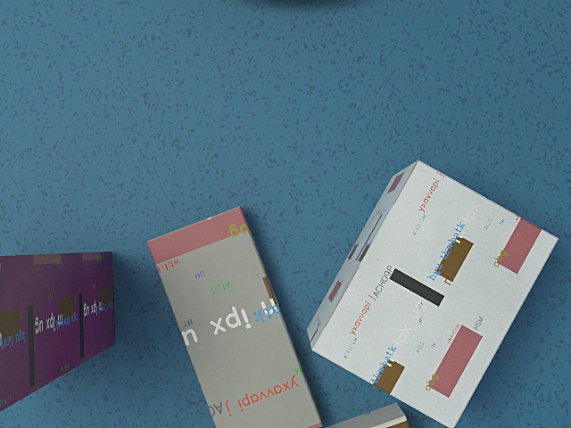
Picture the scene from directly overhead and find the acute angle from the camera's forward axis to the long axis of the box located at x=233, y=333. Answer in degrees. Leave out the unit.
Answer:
21
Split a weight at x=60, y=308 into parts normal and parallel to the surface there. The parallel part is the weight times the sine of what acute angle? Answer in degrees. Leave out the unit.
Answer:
90
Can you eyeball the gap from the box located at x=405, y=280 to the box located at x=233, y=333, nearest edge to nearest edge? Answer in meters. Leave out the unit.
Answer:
0.010
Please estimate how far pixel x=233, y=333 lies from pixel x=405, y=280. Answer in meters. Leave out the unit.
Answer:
0.113
